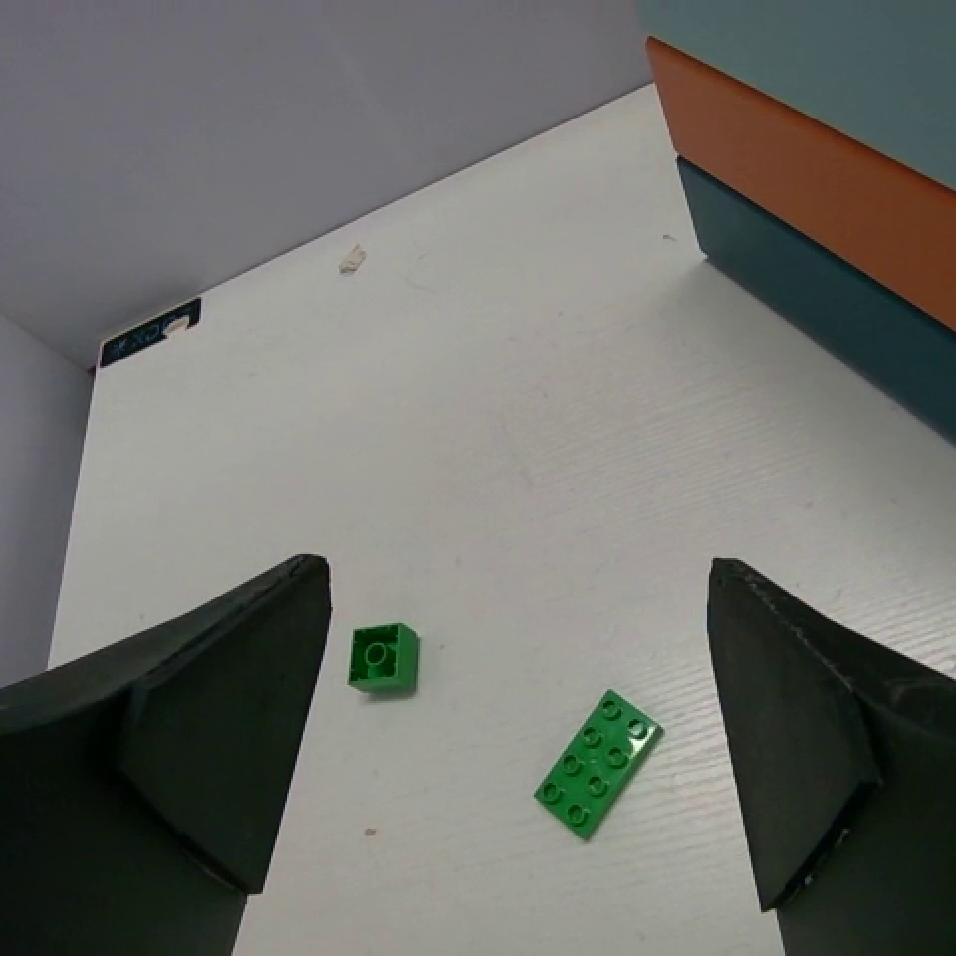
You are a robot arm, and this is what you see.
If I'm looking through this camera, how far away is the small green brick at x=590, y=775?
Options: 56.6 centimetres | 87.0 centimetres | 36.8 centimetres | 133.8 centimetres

36.8 centimetres

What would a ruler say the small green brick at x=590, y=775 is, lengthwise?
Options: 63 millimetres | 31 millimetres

63 millimetres

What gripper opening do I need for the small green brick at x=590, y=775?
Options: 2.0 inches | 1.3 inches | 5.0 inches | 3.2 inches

1.3 inches

